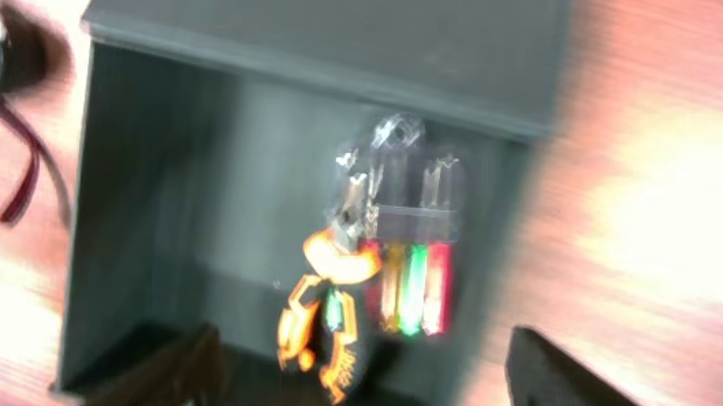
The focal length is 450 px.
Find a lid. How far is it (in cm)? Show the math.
Position in the image: (412, 22)
Edge pixels: (96, 37), (565, 37)
Size in pixels = 565 - 96 = 469 px
Physical size ≈ 19.9 cm
Depth = focal length × physical size / size in pixels = 450 × 19.9 / 469 = 19.1 cm
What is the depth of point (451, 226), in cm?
25.9
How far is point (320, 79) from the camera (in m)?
0.18
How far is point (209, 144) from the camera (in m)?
0.27
